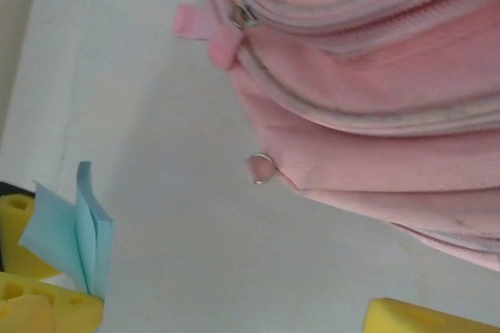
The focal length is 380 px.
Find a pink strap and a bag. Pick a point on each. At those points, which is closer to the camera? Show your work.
Pink strap: pixel (193, 23), depth ≈ 32.0 cm
Bag: pixel (364, 58), depth ≈ 11.9 cm
Comparison: 11.9 < 32.0
Closer: bag
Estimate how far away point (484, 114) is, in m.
0.097
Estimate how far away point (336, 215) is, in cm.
22.2
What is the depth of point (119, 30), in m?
0.395
